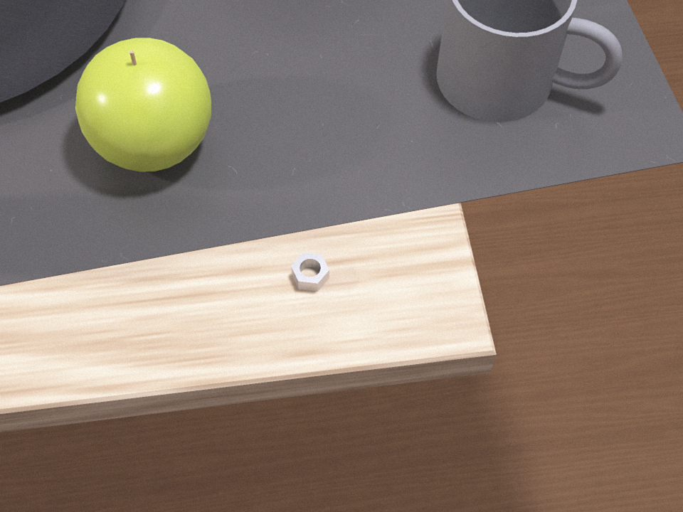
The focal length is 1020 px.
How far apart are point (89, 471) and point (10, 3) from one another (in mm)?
909

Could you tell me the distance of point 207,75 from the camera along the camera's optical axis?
0.671 metres

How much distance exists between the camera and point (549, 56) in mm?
613

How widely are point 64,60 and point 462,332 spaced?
309 millimetres

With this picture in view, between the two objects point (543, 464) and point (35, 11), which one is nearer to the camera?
point (35, 11)

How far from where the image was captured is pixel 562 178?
2.076ft

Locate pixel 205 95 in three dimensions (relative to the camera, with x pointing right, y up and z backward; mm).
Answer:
(-80, 95, -600)

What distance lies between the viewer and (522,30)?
0.679 m

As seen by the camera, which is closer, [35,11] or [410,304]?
[410,304]

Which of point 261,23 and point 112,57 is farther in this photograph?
point 261,23

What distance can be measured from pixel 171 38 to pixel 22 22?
10.1cm

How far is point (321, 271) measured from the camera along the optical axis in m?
0.586

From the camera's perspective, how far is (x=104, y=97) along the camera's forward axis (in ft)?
1.886

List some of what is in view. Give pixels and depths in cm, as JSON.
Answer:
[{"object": "mug", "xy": [514, 61], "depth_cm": 60.5}]

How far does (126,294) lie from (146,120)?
10.1cm

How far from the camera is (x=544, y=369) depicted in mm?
1547

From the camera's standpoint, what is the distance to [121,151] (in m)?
0.587

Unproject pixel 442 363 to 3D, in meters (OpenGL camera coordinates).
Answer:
(0.057, -0.060, -0.574)
